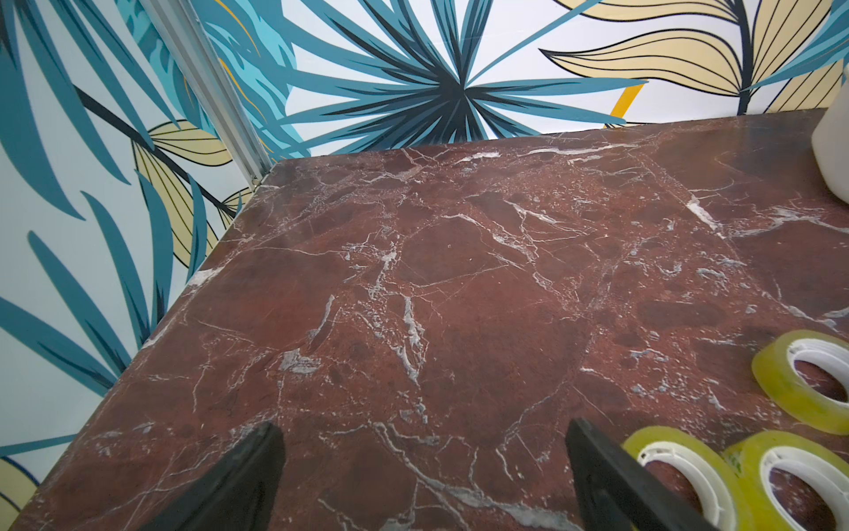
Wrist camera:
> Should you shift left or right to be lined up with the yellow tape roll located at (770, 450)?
Right, that's it.
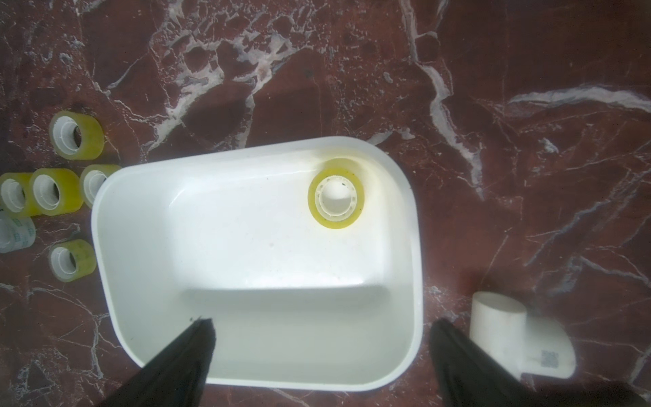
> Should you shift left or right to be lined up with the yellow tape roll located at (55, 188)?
Left, that's it.
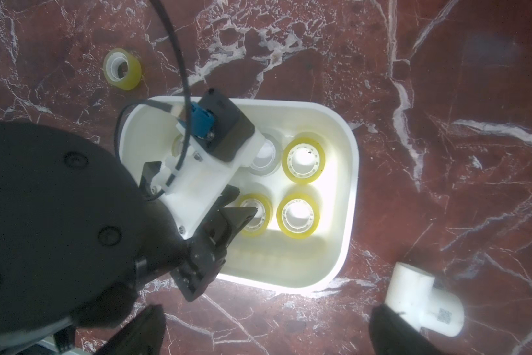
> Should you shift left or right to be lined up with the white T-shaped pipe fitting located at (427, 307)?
Right, that's it.
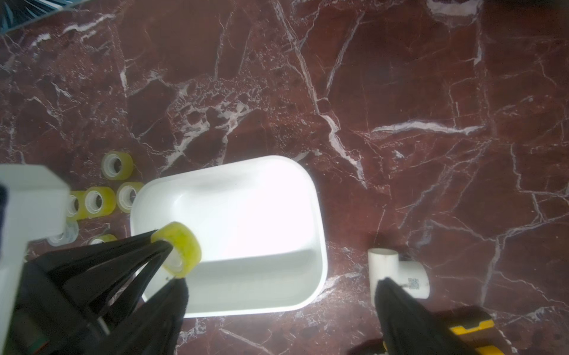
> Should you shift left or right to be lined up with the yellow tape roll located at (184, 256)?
Left, that's it.
